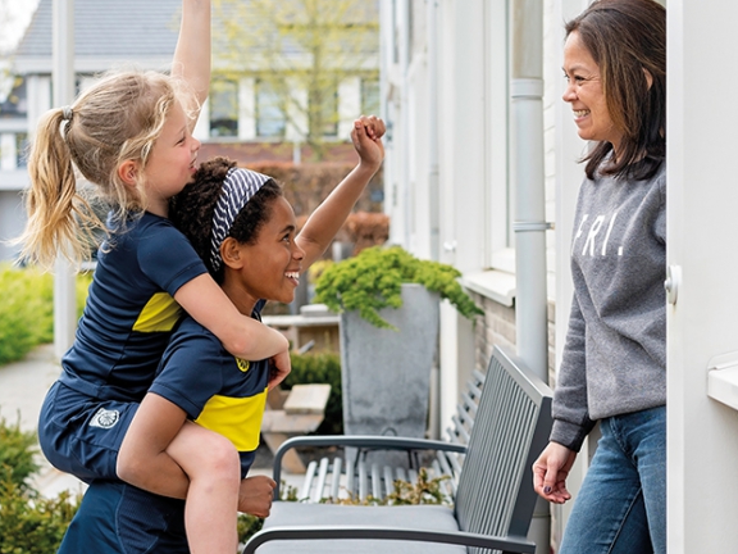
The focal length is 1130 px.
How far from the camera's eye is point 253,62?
98.4 feet

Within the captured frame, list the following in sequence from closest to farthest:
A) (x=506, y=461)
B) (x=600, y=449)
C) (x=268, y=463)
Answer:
(x=600, y=449), (x=506, y=461), (x=268, y=463)

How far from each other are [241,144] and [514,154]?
28.4 m

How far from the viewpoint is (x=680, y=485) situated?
6.10ft

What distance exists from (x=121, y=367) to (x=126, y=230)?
0.98ft

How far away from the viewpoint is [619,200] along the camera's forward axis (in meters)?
2.27

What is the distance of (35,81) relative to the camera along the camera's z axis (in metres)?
34.6

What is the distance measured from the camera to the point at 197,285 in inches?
88.7

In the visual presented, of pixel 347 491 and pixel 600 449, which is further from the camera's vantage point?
pixel 347 491

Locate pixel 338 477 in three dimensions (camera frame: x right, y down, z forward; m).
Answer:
(-0.13, 0.88, 4.95)

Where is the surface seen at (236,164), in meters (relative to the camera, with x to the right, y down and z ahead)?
(-0.29, -0.25, 2.55)

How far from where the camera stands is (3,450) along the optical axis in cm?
577

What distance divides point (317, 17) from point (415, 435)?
23.5m

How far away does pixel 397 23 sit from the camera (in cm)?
1221

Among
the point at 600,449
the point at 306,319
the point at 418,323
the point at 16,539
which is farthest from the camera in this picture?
the point at 306,319

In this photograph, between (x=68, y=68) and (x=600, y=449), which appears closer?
(x=600, y=449)

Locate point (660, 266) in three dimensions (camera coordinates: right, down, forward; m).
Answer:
(0.57, -0.02, 2.16)

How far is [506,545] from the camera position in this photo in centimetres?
273

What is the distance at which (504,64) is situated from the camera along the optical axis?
20.5 feet

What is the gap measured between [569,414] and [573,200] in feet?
2.28

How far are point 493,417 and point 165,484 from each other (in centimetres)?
153

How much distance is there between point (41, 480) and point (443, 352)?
2781 mm

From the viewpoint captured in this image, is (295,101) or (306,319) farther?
(295,101)
